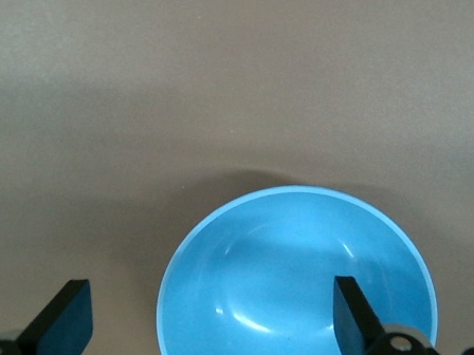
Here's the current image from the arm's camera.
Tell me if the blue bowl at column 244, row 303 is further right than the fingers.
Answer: Yep.
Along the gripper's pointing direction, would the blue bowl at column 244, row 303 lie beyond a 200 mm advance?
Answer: Nope.
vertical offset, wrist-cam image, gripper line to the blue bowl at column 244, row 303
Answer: 47 mm down.
